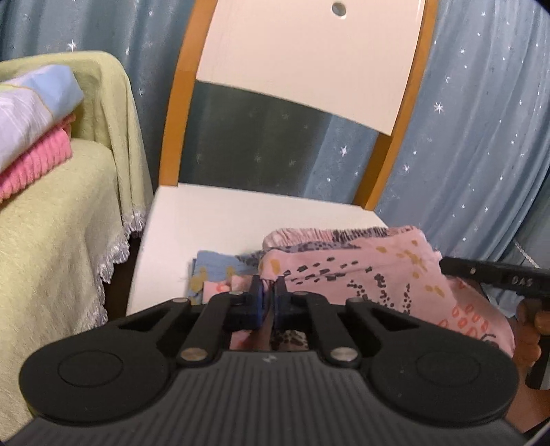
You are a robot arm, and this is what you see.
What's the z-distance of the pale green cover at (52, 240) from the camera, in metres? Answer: 0.220
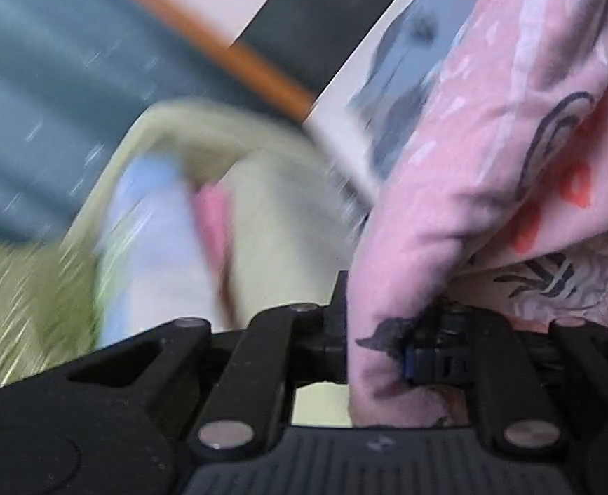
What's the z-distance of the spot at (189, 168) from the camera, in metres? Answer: 0.873
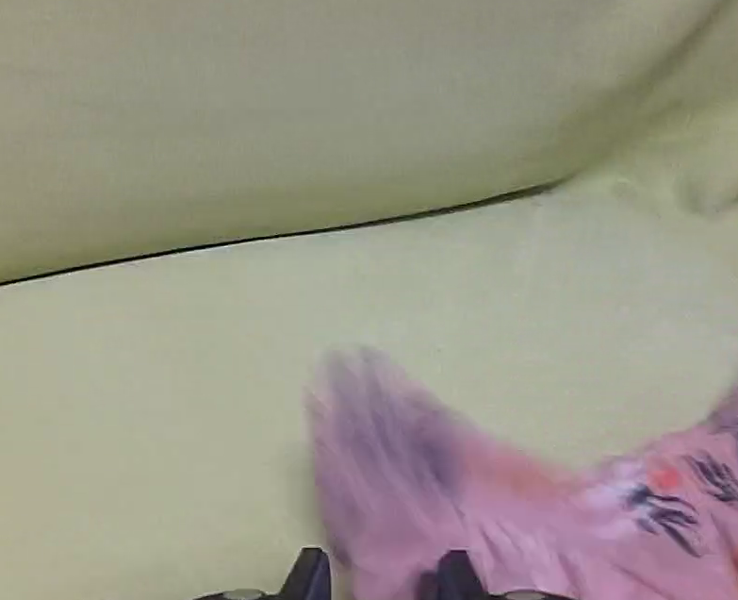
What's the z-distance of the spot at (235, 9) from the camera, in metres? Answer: 0.332
